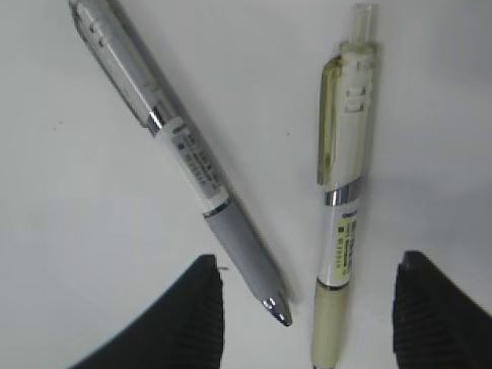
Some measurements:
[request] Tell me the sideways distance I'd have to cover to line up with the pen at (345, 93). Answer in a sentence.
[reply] I need to move sideways to line up with the pen at (345, 93), and the move is 0.5 inches right.
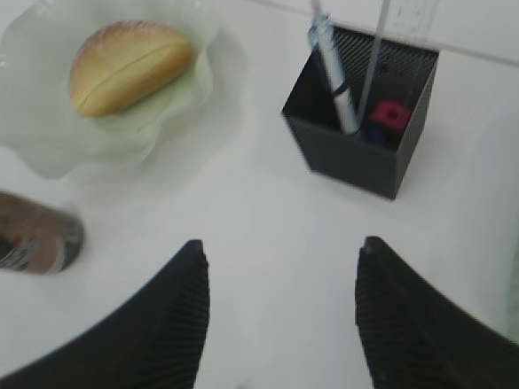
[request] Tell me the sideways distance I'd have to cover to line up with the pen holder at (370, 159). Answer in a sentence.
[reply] I need to move sideways to line up with the pen holder at (370, 159), and the move is 2.2 inches right.
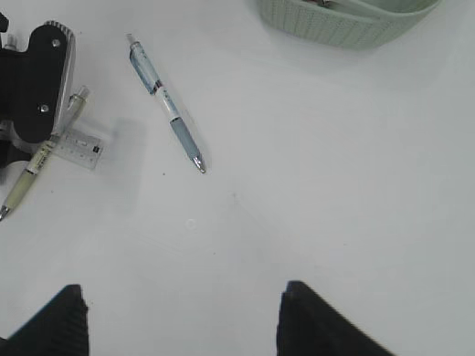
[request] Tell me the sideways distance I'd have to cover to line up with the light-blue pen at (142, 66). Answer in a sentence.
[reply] I need to move sideways to line up with the light-blue pen at (142, 66), and the move is 1.1 inches left.
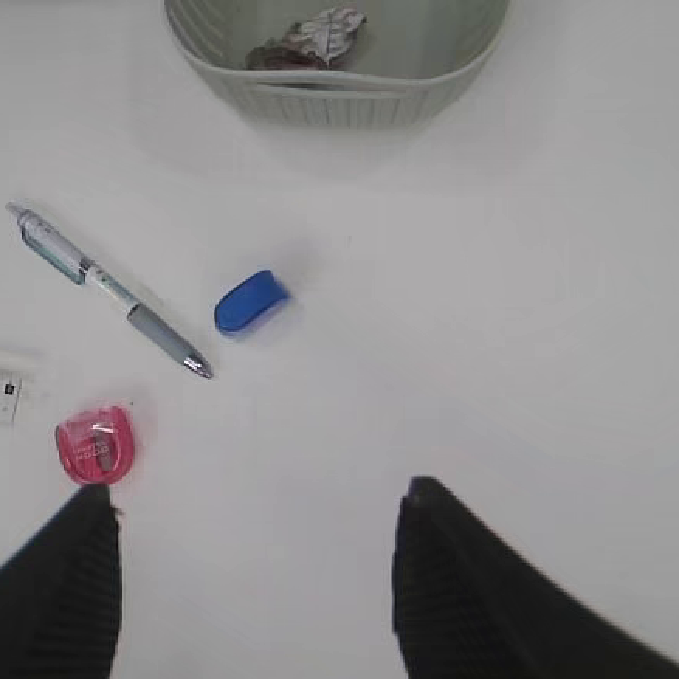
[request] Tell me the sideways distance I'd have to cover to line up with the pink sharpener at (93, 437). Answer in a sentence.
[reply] I need to move sideways to line up with the pink sharpener at (93, 437), and the move is 3.1 inches left.
